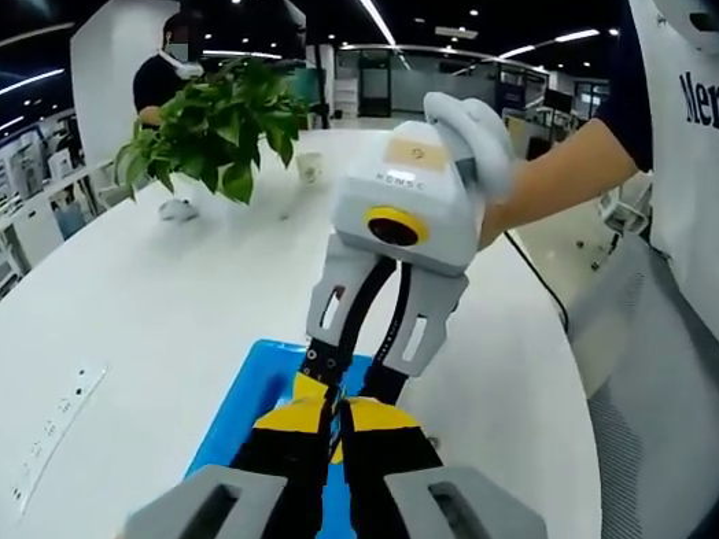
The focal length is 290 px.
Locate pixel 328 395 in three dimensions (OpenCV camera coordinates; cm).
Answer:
(-1.6, 7.1, 15.2)

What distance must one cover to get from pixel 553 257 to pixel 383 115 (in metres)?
4.878

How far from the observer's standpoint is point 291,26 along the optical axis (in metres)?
1.253

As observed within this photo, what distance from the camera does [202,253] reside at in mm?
464

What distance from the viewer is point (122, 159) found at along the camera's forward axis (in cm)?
37.8

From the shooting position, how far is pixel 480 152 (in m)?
0.111

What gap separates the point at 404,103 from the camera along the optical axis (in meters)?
5.328

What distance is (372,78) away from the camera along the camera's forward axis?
514.0 cm

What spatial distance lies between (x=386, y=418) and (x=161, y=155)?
52.8 centimetres

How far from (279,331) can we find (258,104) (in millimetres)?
386

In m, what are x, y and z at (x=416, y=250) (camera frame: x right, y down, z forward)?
(0.026, -0.009, 0.132)

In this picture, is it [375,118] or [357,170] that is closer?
[357,170]

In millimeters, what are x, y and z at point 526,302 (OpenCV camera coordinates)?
(242, 47, 368)

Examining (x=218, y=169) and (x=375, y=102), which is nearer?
(x=218, y=169)

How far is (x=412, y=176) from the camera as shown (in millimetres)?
108

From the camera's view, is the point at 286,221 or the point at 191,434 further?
the point at 286,221

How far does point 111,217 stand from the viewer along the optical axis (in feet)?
2.077

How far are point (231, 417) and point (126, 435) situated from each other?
5.56 inches

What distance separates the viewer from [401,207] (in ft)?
0.362

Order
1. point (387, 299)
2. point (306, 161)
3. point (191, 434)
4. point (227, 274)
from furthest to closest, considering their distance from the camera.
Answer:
point (306, 161)
point (227, 274)
point (387, 299)
point (191, 434)

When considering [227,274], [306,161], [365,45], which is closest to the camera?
[227,274]

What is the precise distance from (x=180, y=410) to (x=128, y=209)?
778 mm

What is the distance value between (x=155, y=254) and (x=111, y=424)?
1.193 ft
